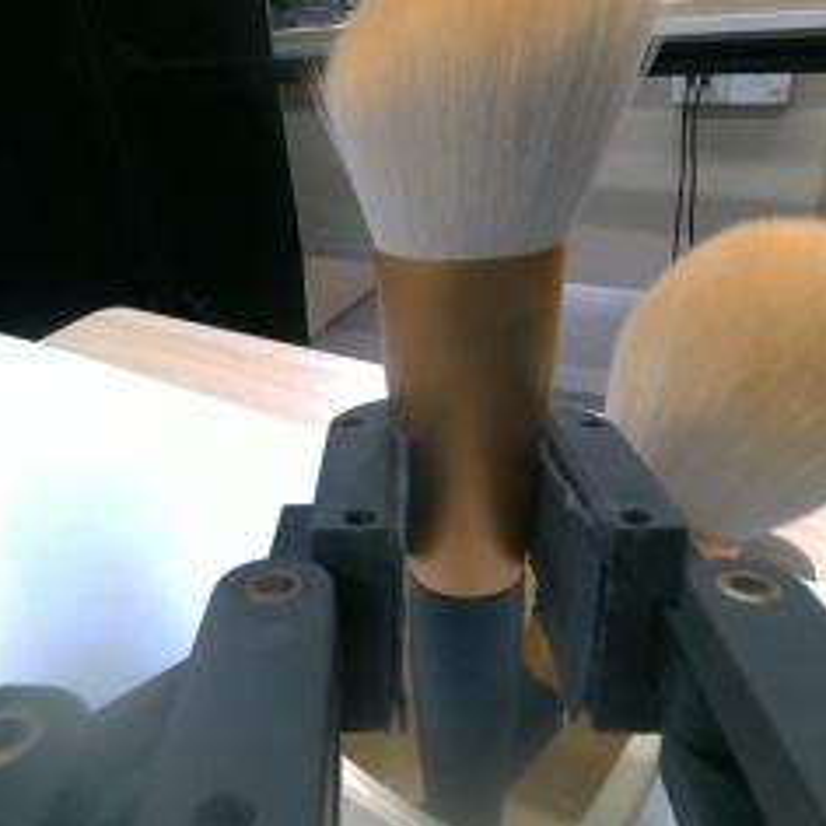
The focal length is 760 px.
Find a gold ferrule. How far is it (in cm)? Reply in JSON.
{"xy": [467, 306], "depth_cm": 7.8}
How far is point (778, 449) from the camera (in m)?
0.113
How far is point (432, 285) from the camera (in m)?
0.077
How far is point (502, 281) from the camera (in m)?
0.077
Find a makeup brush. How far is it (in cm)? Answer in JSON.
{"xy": [778, 365], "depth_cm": 11.0}
